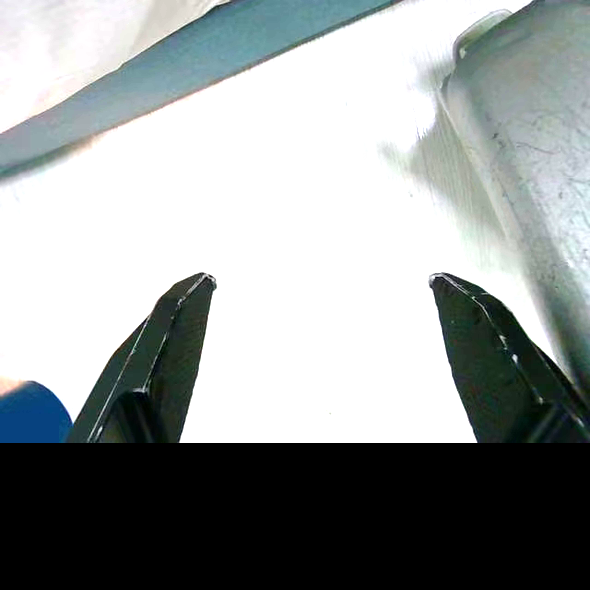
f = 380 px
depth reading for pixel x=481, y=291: 92 mm
